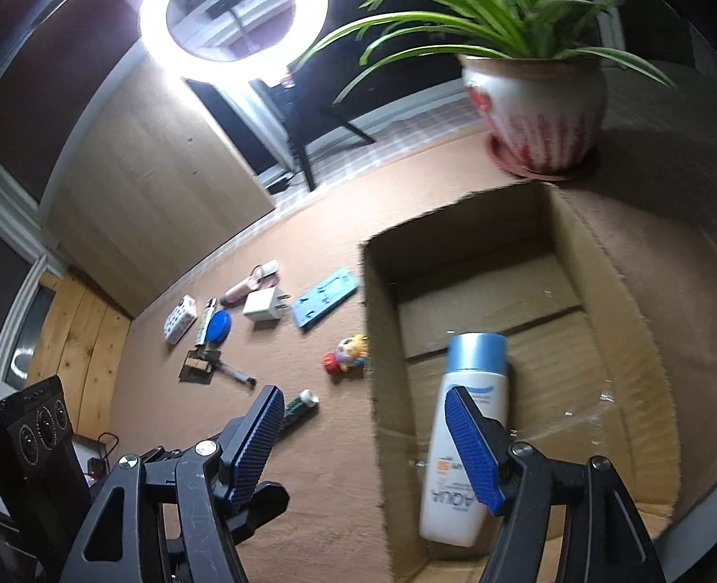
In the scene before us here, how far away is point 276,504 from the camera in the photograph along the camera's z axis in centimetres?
10.1

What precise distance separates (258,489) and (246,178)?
19.28 inches

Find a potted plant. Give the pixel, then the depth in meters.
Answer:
(536, 105), 0.182 meters

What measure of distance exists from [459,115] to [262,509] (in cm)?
56.2

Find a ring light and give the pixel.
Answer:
(234, 22)

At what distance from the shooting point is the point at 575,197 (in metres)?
0.234

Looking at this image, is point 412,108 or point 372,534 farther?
point 412,108

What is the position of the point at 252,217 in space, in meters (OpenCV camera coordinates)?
(-0.201, -0.143, 0.515)

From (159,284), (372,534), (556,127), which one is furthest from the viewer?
(159,284)

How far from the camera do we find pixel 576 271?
18.1 cm

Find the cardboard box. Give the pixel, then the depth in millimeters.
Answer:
(611, 289), 135 millimeters

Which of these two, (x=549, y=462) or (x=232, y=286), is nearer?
(x=549, y=462)

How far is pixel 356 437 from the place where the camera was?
0.218 meters

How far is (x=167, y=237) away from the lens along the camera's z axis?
0.516 meters

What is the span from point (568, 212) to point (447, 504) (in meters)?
0.216

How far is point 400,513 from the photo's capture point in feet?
0.433

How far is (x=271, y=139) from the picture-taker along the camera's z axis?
495mm

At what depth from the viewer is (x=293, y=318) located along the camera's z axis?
0.328m

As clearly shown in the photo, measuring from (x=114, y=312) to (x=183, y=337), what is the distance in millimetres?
451

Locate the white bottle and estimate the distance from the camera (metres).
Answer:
(450, 490), 0.137 metres

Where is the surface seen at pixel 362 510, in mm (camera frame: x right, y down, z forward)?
(2, 170, 180)
